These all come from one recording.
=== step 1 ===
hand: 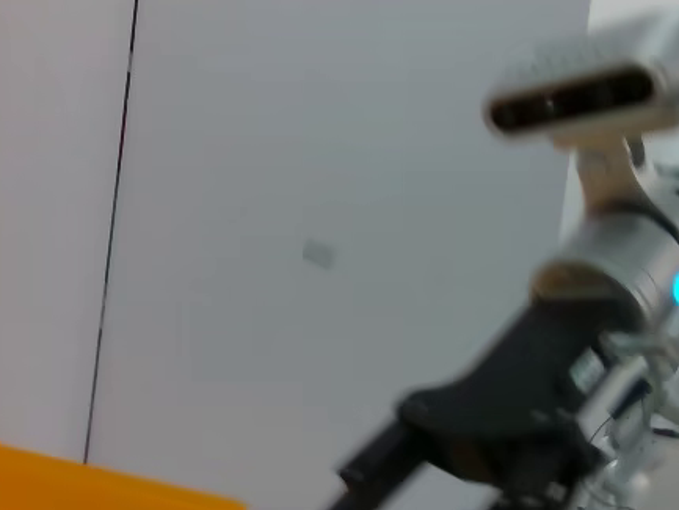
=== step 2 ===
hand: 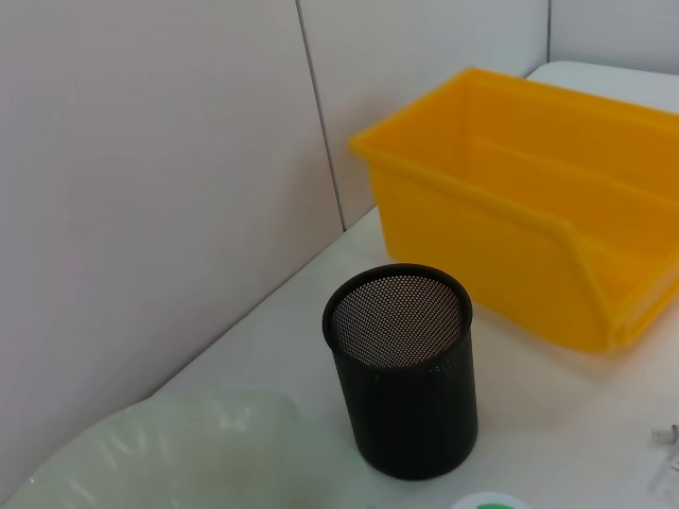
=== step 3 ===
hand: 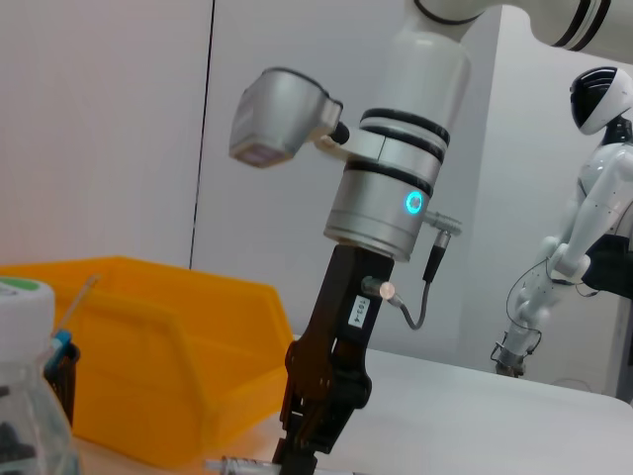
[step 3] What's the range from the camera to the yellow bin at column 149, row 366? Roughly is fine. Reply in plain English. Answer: 16 inches.
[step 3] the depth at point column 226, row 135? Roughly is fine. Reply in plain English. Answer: I'd say 35 inches.
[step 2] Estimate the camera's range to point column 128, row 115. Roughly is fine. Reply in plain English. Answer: Its depth is about 15 inches.
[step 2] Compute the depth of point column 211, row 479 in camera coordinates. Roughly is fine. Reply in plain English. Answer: 15 inches or so.
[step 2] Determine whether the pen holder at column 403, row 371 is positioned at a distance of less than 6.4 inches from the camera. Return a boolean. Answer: false
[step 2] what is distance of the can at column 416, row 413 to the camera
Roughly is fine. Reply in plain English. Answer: The camera is 14 inches from the can at column 416, row 413.
